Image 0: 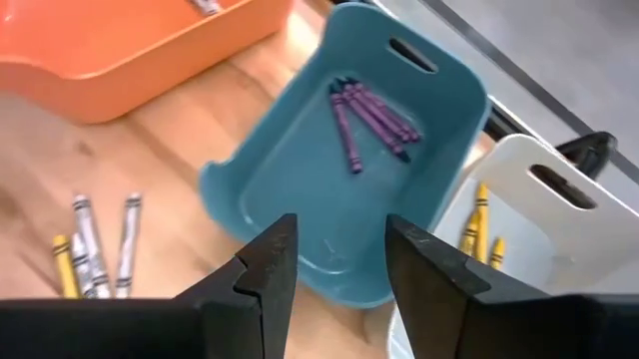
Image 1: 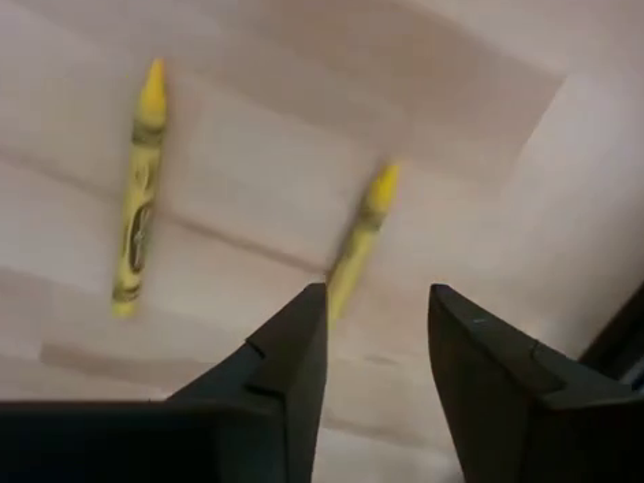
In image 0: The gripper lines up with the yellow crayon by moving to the left.
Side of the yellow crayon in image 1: left.
